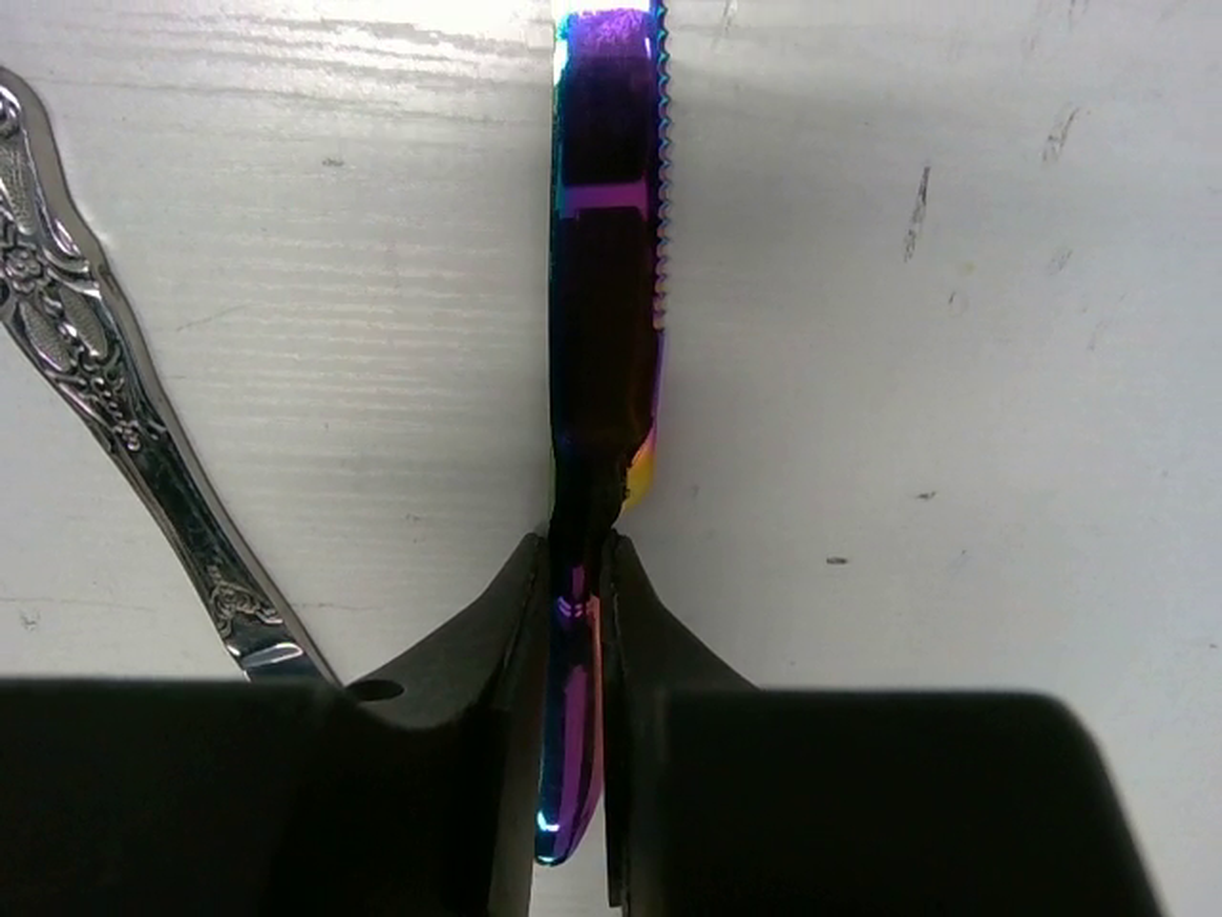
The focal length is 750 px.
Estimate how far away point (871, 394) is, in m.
0.139
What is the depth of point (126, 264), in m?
0.121
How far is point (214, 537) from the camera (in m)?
0.143
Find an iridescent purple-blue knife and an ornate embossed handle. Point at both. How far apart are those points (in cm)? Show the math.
Iridescent purple-blue knife: at (608, 106), depth ≈ 10.7 cm
Ornate embossed handle: at (65, 314), depth ≈ 12.3 cm
Gap in the image plane ≈ 9.4 cm
Depth gap = 12.3 - 10.7 = 1.6 cm
Total distance = √(gap in the image plane² + depth gap²) = √(9.4² + 1.6²) = 9.5 cm
